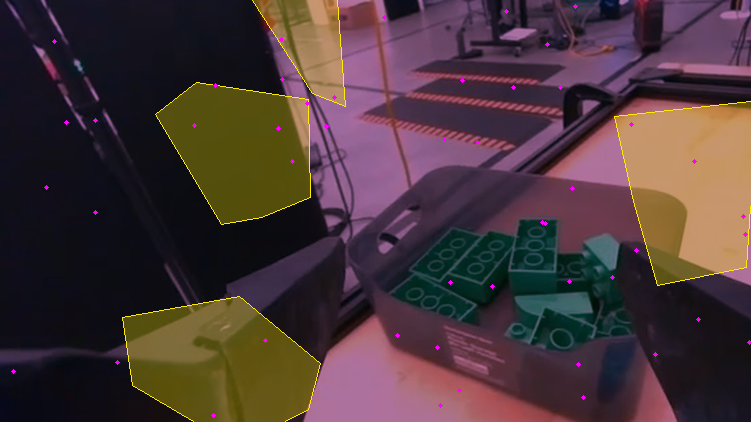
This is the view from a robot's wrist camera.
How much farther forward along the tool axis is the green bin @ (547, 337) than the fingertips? approximately 11.4 centimetres
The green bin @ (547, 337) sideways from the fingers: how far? 5.1 centimetres to the right
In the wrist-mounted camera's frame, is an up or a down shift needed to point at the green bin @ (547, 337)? down
